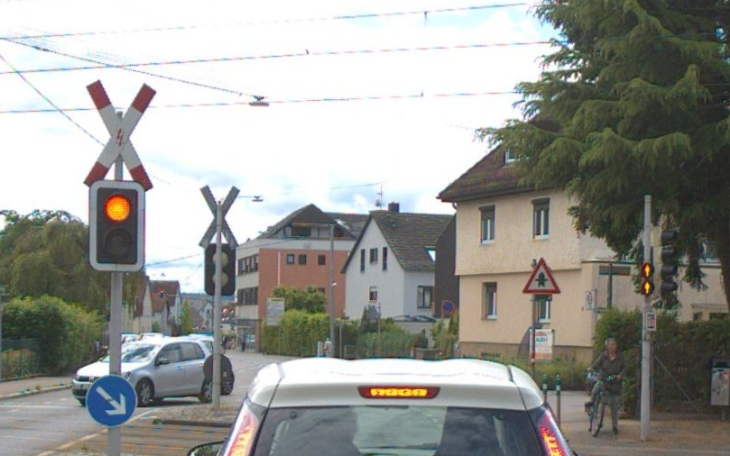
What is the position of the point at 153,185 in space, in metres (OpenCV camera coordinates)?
(-2.51, -0.48, 17.53)

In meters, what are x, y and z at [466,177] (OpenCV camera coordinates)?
(4.05, -1.90, 58.24)

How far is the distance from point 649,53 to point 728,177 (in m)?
4.09

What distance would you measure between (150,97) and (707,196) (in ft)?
49.7

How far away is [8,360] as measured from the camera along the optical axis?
48.9m

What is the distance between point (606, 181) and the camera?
85.2ft

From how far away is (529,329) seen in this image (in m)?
53.5

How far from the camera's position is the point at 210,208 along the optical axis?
29.8 m

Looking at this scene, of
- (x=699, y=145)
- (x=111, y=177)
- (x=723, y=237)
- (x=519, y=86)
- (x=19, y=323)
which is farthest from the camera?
(x=19, y=323)

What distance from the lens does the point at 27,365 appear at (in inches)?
2052

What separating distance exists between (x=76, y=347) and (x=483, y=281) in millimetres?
16487

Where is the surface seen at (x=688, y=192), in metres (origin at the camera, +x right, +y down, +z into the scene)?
(6.54, -0.68, 29.50)

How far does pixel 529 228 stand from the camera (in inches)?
2109

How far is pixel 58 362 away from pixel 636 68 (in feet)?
113

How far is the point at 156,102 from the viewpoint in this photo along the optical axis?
19438 mm

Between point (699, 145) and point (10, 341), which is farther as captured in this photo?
point (10, 341)

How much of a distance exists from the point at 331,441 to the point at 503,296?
166 ft

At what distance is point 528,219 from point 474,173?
16.4ft

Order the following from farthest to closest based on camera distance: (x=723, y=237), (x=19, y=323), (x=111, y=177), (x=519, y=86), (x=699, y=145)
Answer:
1. (x=19, y=323)
2. (x=723, y=237)
3. (x=519, y=86)
4. (x=699, y=145)
5. (x=111, y=177)

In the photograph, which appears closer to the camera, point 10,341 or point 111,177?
point 111,177

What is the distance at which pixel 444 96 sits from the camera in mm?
23394

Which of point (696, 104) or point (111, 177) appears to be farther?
point (696, 104)

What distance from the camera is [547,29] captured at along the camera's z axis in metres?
29.3
